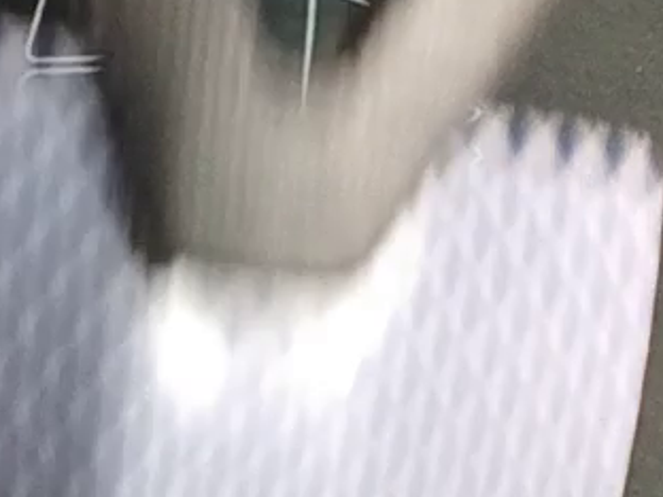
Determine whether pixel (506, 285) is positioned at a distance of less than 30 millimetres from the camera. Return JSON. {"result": false}
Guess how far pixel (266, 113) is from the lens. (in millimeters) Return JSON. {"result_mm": 46}
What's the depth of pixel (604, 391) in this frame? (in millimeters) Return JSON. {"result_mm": 54}
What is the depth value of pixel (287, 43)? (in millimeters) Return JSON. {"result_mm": 158}
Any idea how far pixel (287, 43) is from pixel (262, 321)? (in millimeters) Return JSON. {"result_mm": 121}
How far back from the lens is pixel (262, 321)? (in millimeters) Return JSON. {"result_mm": 48}
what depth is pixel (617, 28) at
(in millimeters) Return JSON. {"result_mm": 166}
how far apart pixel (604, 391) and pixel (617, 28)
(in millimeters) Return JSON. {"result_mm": 140}
